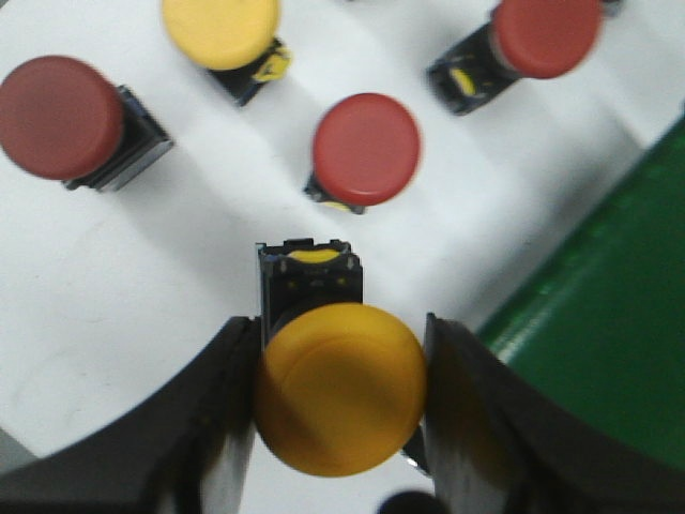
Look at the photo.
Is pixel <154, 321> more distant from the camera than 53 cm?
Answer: Nope.
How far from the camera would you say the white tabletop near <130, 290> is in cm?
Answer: Around 24.3 cm.
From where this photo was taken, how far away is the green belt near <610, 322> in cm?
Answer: Around 19.8 cm.
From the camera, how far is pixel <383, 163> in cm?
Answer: Around 17.8 cm.
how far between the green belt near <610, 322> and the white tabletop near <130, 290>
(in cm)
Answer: Around 20.3 cm.
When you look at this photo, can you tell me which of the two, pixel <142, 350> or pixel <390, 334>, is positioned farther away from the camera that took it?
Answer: Pixel <142, 350>.
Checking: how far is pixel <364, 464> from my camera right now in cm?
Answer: Around 11.1 cm.
